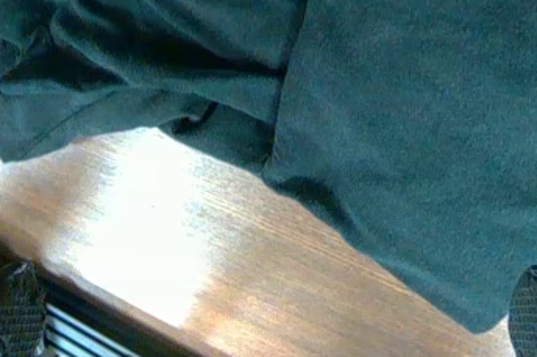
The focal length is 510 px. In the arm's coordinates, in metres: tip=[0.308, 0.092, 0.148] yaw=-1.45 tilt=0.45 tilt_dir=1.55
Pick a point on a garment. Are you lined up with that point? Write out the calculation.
Garment: at (408, 28)
Where the gripper would land: (426, 77)
Gap right in the picture ≈ -0.011 m
Gap up in the picture ≈ 0.019 m
Picture right, in the arm's axes = (cos(yaw), sin(yaw)) = (cos(-1.45), sin(-1.45)) = (0.121, -0.993)
Picture up, in the arm's axes = (-sin(yaw), cos(yaw)) = (0.993, 0.121)
Move = gap right × picture right + gap up × picture up = -0.011 × (0.121, -0.993) + 0.019 × (0.993, 0.121) = (0.018, 0.013) m
Target = tip + move = (0.308, 0.092) + (0.018, 0.013) = (0.326, 0.105) m
Distance to move = √(0.018² + 0.013²) = 0.022 m
Lined up (within 0.02 m)? 0.022 ≥ 0.02, so no
